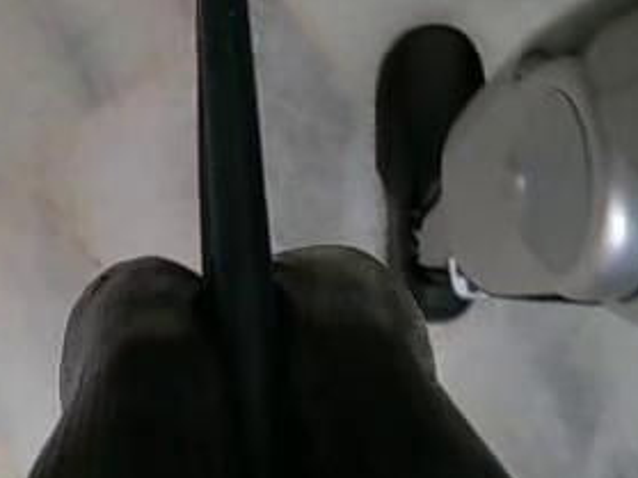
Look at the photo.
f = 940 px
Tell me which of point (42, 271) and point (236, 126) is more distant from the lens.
point (42, 271)
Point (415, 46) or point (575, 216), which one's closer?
point (575, 216)
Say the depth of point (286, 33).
about 621 millimeters
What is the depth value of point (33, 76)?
about 619 millimeters
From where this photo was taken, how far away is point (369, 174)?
about 643 millimeters
